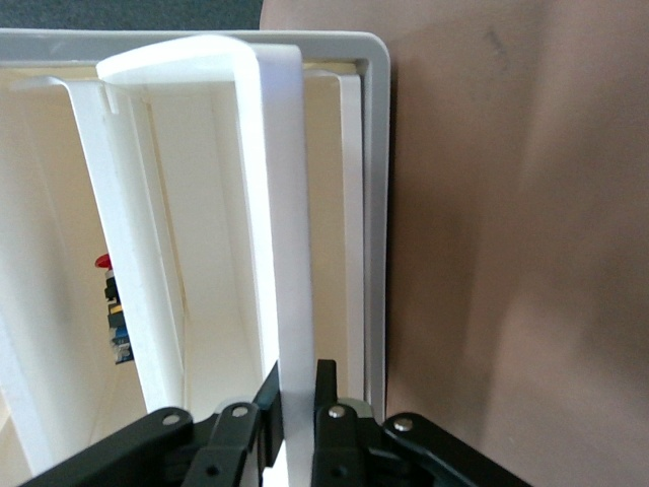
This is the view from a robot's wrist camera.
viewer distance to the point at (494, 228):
161 millimeters
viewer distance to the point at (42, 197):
270 millimeters
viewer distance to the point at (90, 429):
283 millimeters
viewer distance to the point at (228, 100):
318 millimeters
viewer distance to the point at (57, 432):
232 millimeters
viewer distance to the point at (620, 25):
105 millimeters
